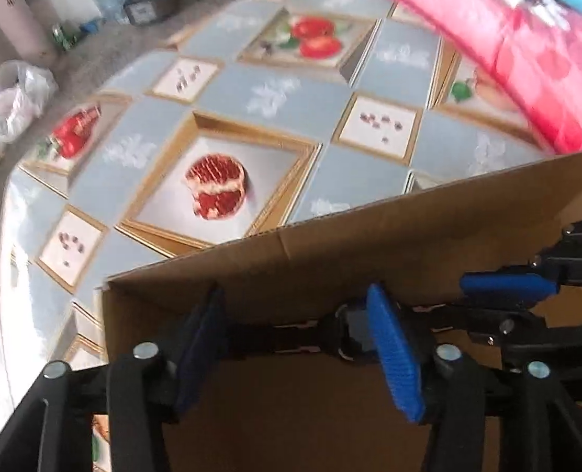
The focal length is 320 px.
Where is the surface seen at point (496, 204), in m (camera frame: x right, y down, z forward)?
(0.101, -0.014, 0.134)

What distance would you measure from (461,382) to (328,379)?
13.4 centimetres

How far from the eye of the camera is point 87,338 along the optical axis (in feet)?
0.677

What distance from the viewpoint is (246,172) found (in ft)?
0.809

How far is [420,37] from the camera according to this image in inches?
11.64

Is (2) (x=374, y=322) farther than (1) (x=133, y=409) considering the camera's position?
Yes

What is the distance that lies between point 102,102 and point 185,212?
7.81 inches

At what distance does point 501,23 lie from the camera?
0.265 metres

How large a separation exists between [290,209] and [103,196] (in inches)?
6.64

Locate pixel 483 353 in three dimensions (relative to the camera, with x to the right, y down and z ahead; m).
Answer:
(0.128, 0.081, 0.178)

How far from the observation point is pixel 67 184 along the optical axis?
26.1 cm

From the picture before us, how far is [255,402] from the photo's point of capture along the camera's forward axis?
0.184 meters

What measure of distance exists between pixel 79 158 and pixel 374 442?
355mm

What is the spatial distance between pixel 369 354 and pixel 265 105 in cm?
22.0

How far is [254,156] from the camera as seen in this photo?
25.1 centimetres

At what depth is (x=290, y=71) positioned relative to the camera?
0.284 meters

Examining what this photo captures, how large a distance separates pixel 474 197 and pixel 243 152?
18.5cm

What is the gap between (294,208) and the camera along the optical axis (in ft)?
0.758

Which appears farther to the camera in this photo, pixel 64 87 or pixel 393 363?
pixel 64 87

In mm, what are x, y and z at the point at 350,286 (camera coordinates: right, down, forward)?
(32, 27, 171)

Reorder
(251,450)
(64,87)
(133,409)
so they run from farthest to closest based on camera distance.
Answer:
(64,87)
(251,450)
(133,409)

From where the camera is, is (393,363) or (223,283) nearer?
(393,363)

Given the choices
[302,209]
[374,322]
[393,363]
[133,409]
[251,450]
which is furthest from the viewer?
[302,209]
